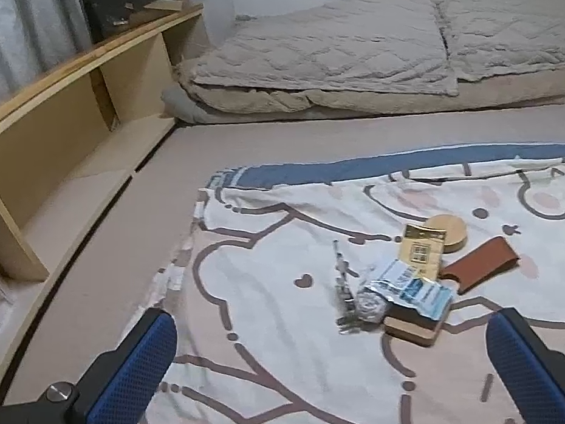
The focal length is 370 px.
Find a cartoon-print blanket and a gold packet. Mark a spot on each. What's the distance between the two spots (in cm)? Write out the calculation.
Cartoon-print blanket: pixel (307, 397), depth ≈ 35.0 cm
Gold packet: pixel (420, 253), depth ≈ 45.2 cm
Offset in the image plane ≈ 19.5 cm
Depth offset = 45.2 - 35.0 = 10.2 cm
Straight-line distance = √(offset in the image plane² + depth offset²) = √(19.5² + 10.2²) = 22.0 cm
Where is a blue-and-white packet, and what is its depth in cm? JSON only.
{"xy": [414, 290], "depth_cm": 41.4}
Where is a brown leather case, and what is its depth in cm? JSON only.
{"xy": [481, 272], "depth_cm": 44.2}
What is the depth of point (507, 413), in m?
0.293
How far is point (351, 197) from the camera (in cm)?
61.0
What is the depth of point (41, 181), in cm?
72.7
